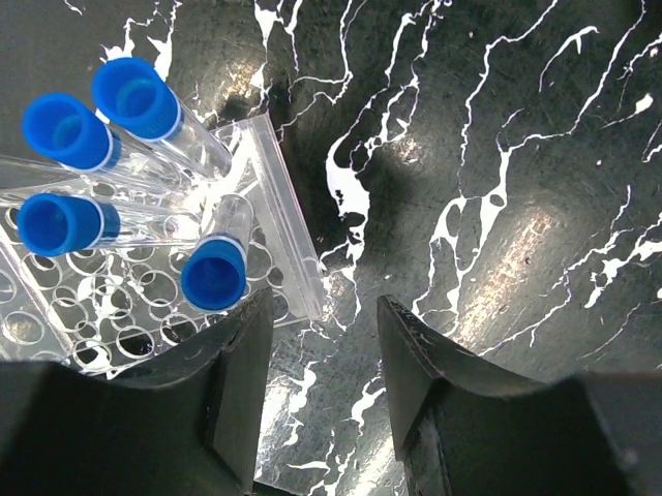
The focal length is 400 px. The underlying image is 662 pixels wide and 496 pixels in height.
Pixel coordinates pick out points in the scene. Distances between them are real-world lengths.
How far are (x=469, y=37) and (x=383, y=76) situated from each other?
34 mm

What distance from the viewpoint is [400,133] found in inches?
6.35

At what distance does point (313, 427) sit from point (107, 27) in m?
0.203

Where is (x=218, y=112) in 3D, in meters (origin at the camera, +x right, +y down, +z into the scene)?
(-0.044, -0.055, 0.157)

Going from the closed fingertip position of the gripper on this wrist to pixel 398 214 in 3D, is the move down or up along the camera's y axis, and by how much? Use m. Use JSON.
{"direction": "up", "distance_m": 0.035}

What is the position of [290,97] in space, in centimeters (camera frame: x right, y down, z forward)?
(-1.6, -6.0, 15.6)

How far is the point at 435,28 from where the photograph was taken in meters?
0.147

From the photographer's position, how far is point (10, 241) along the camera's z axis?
0.176 metres

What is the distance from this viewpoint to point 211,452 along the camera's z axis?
7.2 centimetres

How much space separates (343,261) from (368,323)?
3.4 cm

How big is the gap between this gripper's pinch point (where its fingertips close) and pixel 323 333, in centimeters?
5.0

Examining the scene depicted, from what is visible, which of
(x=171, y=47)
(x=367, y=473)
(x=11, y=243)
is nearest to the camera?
(x=171, y=47)

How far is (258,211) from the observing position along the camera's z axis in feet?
0.561

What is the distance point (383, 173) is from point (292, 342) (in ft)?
0.301

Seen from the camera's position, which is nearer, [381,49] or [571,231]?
[381,49]

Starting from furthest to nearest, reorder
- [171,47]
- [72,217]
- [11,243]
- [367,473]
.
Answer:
1. [367,473]
2. [11,243]
3. [171,47]
4. [72,217]

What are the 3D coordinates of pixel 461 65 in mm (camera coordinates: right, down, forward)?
(49, -71, 152)

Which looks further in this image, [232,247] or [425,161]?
[425,161]

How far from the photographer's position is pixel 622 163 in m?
0.166

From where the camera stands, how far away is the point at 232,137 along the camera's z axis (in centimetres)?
16.0

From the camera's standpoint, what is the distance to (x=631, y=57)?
5.97 inches

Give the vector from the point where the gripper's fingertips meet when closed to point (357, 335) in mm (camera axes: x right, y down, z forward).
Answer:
(14, 21, 46)

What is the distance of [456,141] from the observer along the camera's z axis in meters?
0.162

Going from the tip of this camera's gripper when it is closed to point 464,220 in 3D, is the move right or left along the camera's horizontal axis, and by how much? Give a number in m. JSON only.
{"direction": "right", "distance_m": 0.059}

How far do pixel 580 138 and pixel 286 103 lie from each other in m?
0.120

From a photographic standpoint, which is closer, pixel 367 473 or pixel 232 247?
pixel 232 247

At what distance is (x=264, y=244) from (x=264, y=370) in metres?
0.063
